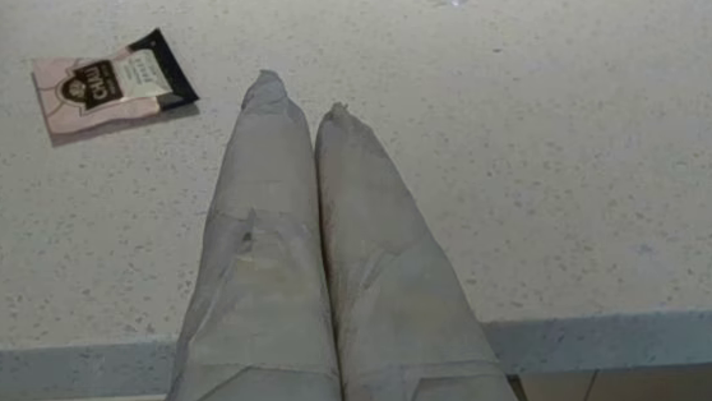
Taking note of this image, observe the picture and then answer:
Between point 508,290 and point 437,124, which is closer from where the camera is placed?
point 508,290

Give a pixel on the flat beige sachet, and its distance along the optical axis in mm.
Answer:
(109,84), 499 mm

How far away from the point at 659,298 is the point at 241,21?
32.8 centimetres

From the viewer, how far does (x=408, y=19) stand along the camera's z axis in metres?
0.589

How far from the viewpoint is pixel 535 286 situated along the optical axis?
15.76 inches

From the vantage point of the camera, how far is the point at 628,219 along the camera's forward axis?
1.447 feet

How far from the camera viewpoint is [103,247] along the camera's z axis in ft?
1.303

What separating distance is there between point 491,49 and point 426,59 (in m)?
0.047

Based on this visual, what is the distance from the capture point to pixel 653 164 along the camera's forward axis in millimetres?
478

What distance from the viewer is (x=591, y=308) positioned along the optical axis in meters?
0.393

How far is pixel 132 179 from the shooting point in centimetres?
43.9

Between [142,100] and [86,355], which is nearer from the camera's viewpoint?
[86,355]

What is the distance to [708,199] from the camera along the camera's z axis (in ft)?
1.507

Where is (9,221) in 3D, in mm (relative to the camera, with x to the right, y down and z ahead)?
(-180, 11, 407)

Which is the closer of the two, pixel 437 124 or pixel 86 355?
pixel 86 355

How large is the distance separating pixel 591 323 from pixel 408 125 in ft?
0.522

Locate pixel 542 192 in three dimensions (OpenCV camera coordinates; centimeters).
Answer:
(9.6, -0.5, 45.2)

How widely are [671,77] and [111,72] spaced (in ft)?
1.159
